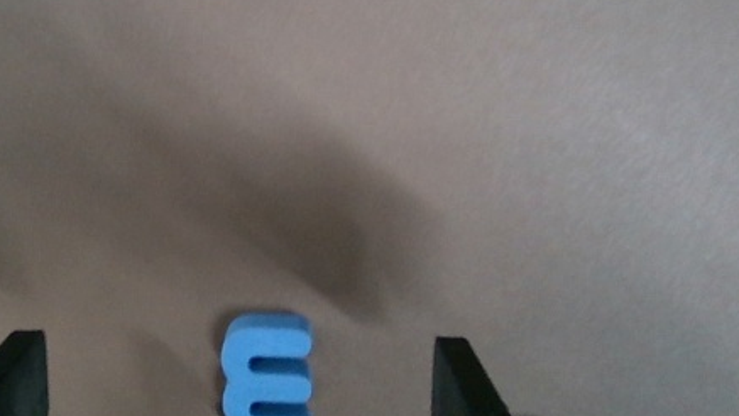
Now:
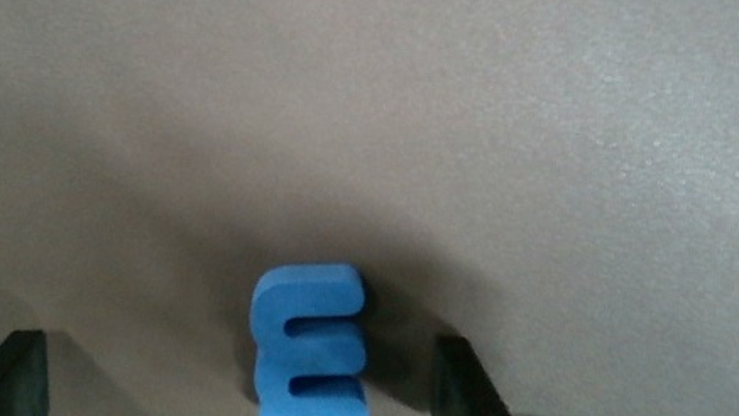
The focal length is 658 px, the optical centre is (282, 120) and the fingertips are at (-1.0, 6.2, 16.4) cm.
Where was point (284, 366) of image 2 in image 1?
[247, 393]
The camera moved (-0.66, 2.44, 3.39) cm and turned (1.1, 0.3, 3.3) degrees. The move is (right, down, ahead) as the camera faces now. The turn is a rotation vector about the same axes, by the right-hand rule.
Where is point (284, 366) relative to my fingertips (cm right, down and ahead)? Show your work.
In image 1: (247, 393)
Lens distortion: small
Corrected for the turn = (247, 393) rotated by (-1.1, -0.3, -3.3) degrees = (260, 410)
Disparity in y = 410 − 366 = 44 px
Pixels from centre = 410 − 120 = 290 px
Depth = (focal length × move down − pixels from centre × move ahead) ÷ disparity = (658 × 2.44 − 290 × 3.39) ÷ 44 = (1605.52 − 983.1) ÷ 44 = 622.42 ÷ 44 = 14.1 cm
Right of the camera = (x − centre x) × depth ÷ focal length = (284 − 282) × 14.1 ÷ 658 = 0.0 cm
Down from the camera = (y − centre y) × depth ÷ focal length = (366 − 120) × 14.1 ÷ 658 = 5.3 cm
Offset = (right, down, depth) − fingertips = (0.0, 5.3, 14.1) − (-1.0, 6.2, 16.4) = (1.0, -0.9, -2.3) cm
Between the fingers? maybe
